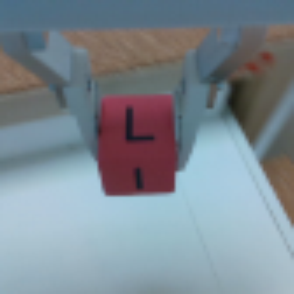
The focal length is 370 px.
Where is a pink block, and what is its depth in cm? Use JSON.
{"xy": [138, 152], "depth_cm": 16.5}
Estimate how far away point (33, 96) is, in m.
0.289
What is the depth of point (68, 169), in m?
0.364
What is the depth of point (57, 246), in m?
0.325
